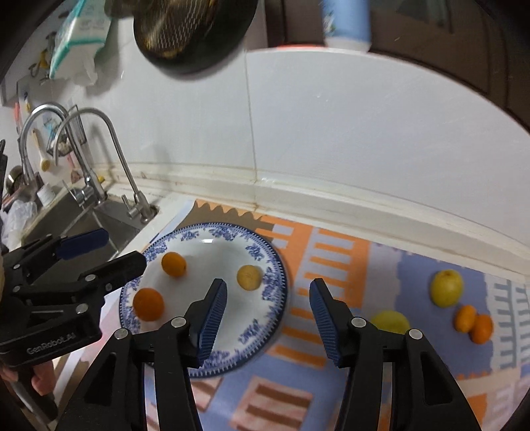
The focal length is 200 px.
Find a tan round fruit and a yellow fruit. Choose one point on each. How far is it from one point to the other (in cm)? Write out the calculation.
Tan round fruit: pixel (249, 274), depth: about 22.0 cm
Yellow fruit: pixel (389, 321), depth: about 14.7 cm
Gap across the image: about 13.5 cm
Depth gap = 22.0 - 14.7 = 7.3 cm
Total distance = sqrt(gap across the image^2 + depth gap^2) = sqrt(13.5^2 + 7.3^2) = 15.3 cm
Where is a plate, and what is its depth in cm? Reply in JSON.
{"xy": [214, 250], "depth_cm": 27.2}
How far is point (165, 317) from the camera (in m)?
0.20
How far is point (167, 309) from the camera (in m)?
0.21
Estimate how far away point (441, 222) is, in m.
0.23
